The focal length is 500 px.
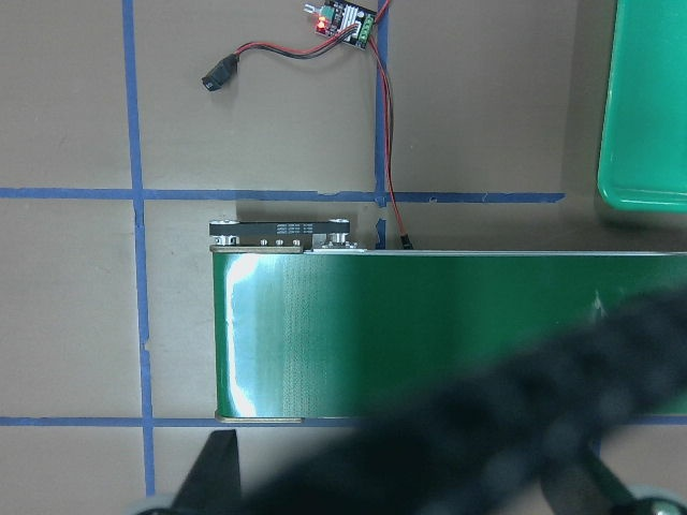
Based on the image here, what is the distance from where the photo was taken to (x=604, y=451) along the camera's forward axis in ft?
1.77

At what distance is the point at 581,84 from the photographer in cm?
48.5

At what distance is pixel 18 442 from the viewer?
1.723ft

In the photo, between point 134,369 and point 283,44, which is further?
point 134,369

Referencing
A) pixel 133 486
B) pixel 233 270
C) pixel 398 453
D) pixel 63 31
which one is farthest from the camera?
pixel 133 486

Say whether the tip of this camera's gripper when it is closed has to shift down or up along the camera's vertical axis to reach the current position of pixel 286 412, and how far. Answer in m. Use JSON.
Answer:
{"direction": "down", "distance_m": 0.080}

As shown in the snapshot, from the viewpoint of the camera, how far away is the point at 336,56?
0.47 metres

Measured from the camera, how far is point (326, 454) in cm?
16.4

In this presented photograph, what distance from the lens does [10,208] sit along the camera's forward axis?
0.49m

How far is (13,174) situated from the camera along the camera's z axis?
19.14 inches

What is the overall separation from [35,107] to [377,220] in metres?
0.35

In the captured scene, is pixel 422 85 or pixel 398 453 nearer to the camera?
pixel 398 453

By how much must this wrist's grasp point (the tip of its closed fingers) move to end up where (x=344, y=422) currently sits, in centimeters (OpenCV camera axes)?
(-1.5, 11.5, 36.7)

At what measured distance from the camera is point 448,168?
49.3 cm

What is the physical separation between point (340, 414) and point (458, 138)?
28.6cm

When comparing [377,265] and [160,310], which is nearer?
[377,265]

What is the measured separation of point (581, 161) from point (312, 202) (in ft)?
0.89

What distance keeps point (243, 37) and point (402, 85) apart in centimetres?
15.8

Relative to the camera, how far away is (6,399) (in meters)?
0.52

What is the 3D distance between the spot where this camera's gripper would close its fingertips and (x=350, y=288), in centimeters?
27.8

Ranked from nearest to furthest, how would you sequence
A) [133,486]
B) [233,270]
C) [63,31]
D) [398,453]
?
[398,453] → [233,270] → [63,31] → [133,486]

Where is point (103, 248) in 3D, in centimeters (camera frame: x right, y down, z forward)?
(-24.3, -1.1, 49.8)

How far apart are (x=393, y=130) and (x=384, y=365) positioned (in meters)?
0.23

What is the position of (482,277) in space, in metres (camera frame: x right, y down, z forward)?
(0.120, 0.016, 0.438)

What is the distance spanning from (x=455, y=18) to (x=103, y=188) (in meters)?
0.38

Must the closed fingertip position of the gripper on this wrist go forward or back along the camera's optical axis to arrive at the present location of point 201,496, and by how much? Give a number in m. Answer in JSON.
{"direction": "back", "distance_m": 0.049}

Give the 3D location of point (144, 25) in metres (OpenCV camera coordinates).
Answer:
(-0.190, -0.221, 0.468)
